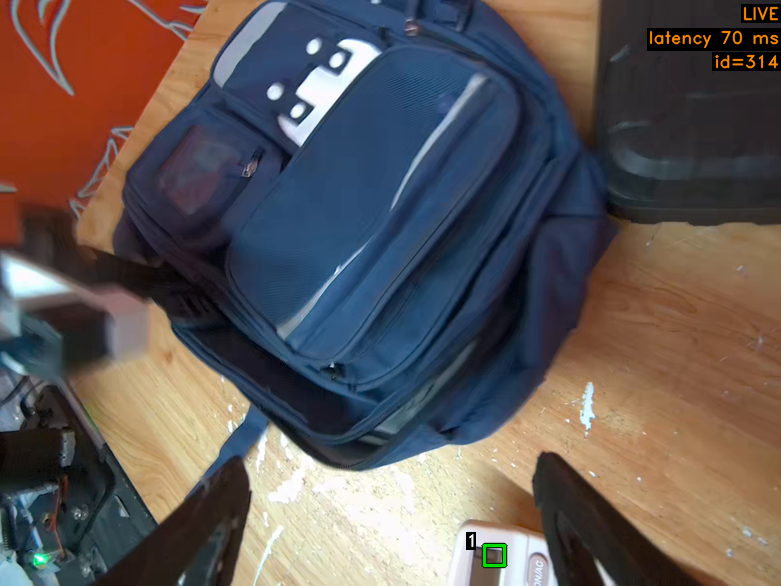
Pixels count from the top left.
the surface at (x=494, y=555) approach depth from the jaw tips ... 42 millimeters.
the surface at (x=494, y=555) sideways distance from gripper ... Right 61 millimeters.
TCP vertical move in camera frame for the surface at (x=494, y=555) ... Down.
